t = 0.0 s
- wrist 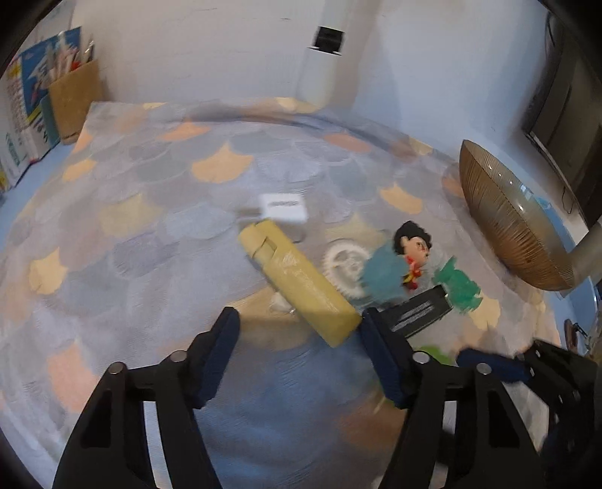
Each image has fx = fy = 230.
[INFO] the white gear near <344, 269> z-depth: 144 millimetres
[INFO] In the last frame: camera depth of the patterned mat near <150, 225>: 146 millimetres
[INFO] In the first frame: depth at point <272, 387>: 105 millimetres
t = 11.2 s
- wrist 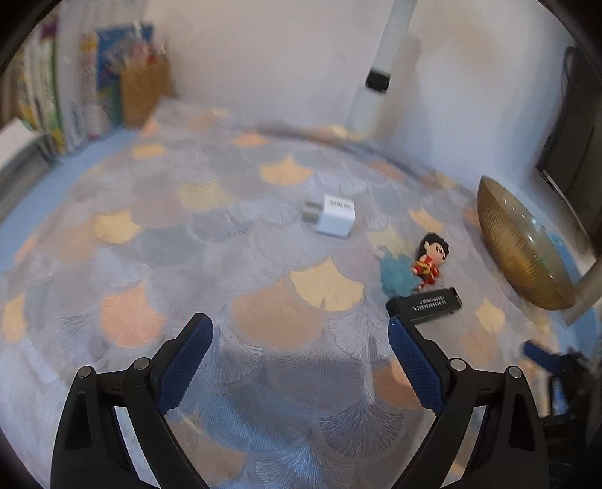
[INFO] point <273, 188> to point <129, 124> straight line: 323 millimetres
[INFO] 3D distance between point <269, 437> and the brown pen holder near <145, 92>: 459 millimetres
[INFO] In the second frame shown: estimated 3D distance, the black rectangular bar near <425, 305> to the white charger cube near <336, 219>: 102 millimetres
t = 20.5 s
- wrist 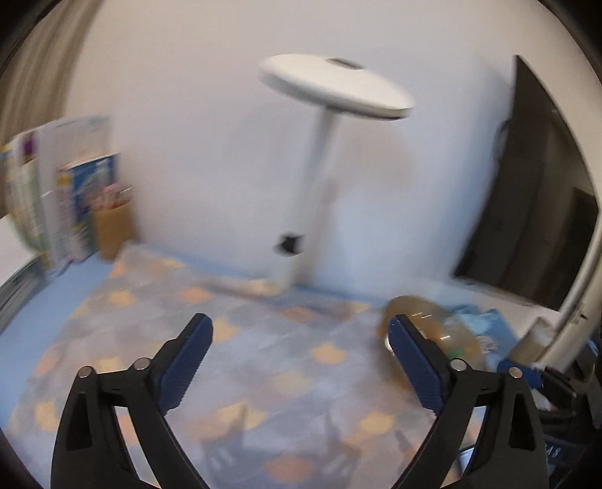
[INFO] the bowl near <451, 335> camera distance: 409 millimetres
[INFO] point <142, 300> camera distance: 332 millimetres
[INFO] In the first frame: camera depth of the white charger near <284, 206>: 147 millimetres
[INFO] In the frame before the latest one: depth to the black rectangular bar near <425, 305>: 159 millimetres
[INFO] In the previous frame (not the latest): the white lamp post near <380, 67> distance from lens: 222 millimetres
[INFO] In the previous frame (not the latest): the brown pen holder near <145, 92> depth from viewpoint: 250 millimetres
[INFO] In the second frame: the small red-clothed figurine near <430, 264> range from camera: 182 millimetres
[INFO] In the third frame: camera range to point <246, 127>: 372 millimetres
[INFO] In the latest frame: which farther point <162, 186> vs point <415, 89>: Point <162, 186>
